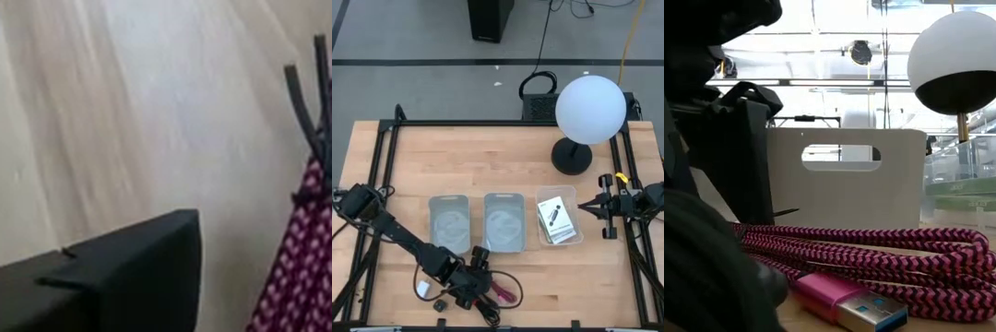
distance from camera to point (x=278, y=18) - 12.8cm.
point (x=291, y=319) distance to camera - 11.0cm.
point-to-point distance point (x=10, y=237)–point (x=170, y=59) - 4.8cm.
depth at point (x=170, y=59) - 13.2cm.
distance from camera to point (x=237, y=50) - 12.9cm.
point (x=10, y=237) distance from lens - 13.4cm.
camera-to-point (x=0, y=121) distance - 13.9cm.
